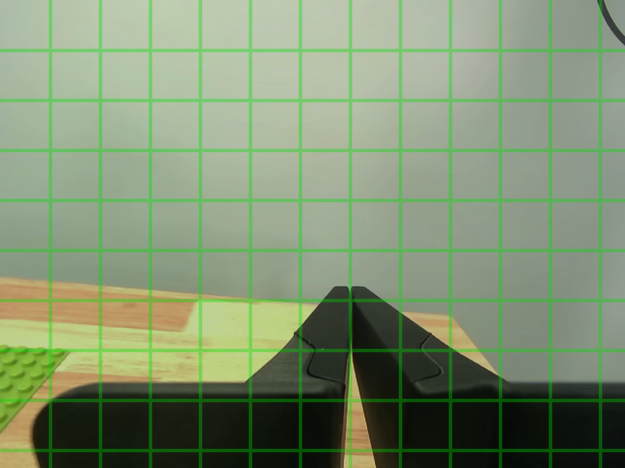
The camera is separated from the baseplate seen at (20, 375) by 13 inches.
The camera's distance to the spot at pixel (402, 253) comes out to 43 inches.
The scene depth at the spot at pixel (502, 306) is 46 inches.
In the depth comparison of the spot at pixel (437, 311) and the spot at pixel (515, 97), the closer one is the spot at pixel (515, 97).
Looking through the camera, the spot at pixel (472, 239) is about 43 inches away.
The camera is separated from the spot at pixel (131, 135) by 37 inches.
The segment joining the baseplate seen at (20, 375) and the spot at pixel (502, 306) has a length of 46 inches.
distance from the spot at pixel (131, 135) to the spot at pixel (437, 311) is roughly 38 inches
